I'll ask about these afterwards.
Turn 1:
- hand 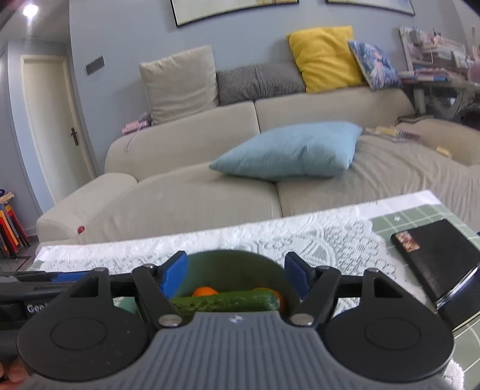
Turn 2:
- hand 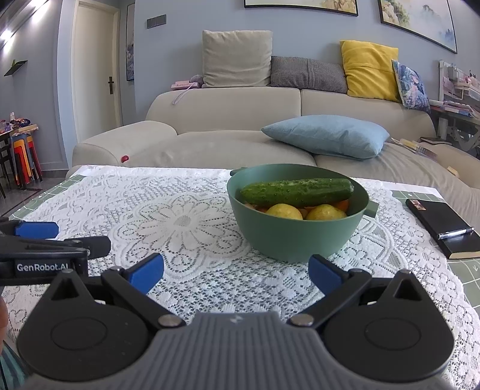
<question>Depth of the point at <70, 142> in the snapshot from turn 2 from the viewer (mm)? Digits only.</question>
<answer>1862</answer>
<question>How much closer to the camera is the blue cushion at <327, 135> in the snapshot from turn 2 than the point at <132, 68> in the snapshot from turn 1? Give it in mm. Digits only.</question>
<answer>489</answer>
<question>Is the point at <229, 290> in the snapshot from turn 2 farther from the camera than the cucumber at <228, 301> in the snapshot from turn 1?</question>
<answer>Yes.</answer>
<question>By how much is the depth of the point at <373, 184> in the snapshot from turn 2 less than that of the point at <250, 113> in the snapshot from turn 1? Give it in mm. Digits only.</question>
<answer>603</answer>
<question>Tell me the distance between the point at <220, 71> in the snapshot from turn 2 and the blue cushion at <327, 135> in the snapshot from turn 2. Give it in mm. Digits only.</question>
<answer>905</answer>
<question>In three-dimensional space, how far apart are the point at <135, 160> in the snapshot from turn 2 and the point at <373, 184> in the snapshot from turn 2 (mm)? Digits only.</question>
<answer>804</answer>
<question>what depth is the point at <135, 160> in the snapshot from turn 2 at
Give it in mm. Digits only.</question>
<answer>787</answer>
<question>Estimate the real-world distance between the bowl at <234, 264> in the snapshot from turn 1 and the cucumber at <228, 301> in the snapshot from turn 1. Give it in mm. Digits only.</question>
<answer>82</answer>
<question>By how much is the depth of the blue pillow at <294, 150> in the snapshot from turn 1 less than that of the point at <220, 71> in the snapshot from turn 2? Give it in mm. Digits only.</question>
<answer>651</answer>
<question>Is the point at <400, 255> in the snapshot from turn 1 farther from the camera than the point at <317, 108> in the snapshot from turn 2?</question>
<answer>No.</answer>
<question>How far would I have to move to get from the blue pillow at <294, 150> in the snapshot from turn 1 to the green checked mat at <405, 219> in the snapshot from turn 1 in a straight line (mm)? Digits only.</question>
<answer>348</answer>
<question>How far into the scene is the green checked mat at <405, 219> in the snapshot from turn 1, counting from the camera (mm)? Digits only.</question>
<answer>351</answer>
